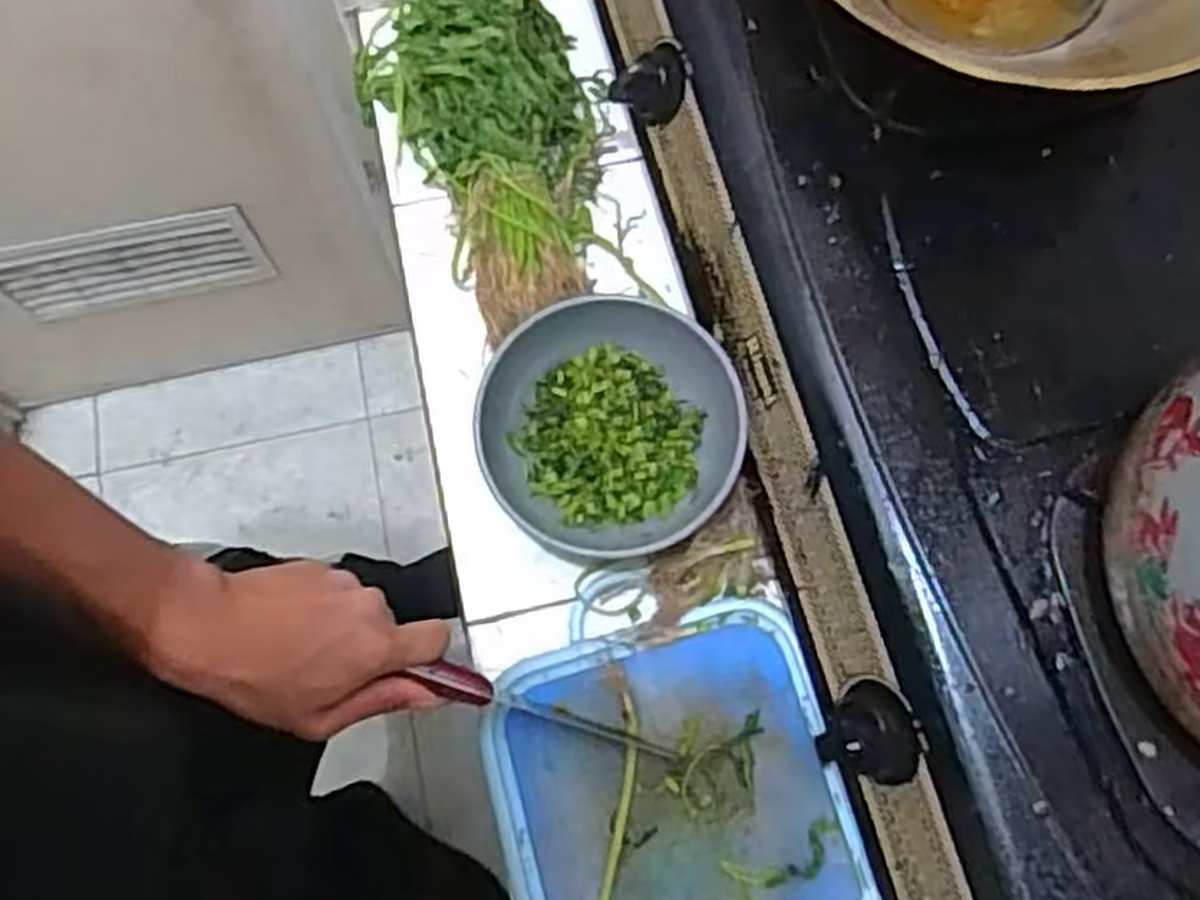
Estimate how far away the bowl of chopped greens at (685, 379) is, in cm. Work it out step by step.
Edge pixels: (472, 427), (748, 427)
Real size ≈ 17.1 cm
Size in pixels = 748 - 472 = 276 px
Focal length ≈ 1010 px
Depth = focal length · real size / size in pixels = 1010 · 17.1 / 276 = 62.6 cm
